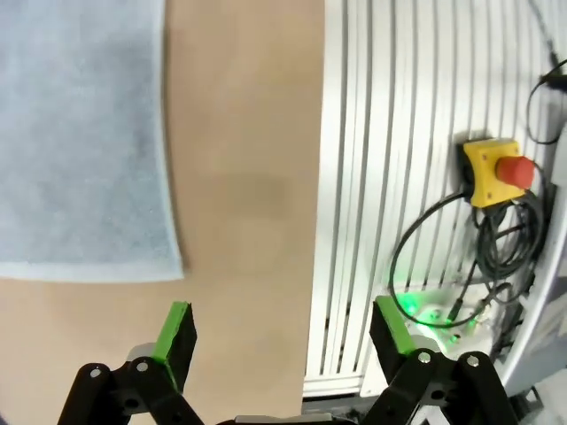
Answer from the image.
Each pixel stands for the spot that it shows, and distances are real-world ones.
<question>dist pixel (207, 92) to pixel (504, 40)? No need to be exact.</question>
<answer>42 cm</answer>
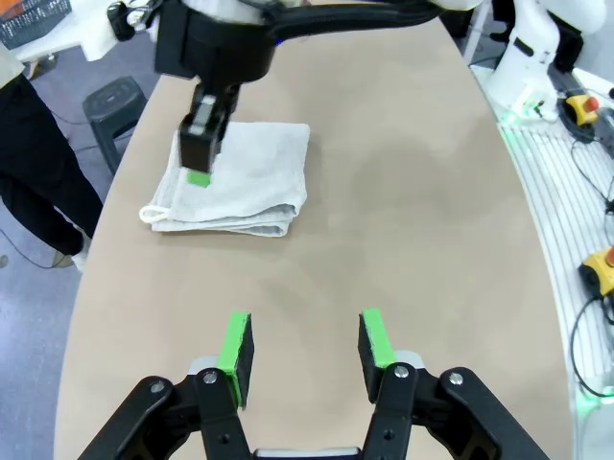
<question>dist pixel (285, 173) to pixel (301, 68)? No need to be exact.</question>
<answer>25 cm</answer>
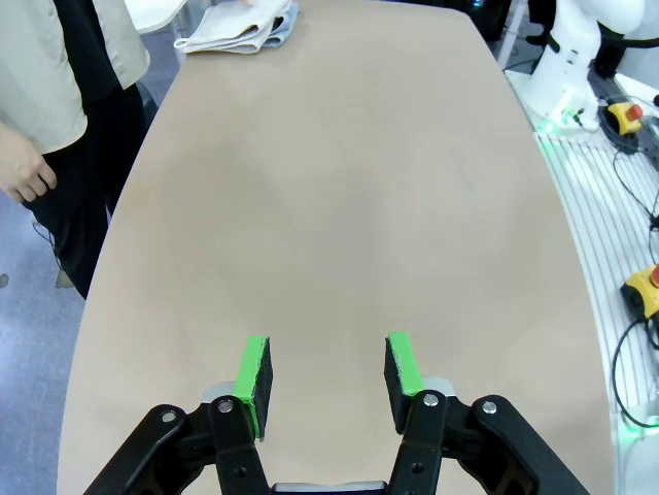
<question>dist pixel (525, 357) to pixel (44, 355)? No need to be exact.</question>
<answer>163 cm</answer>
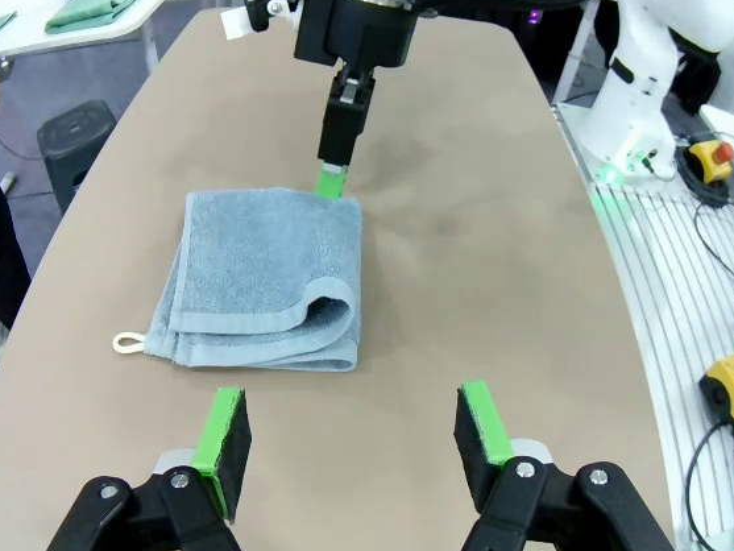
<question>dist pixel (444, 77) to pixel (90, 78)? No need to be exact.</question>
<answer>247 cm</answer>
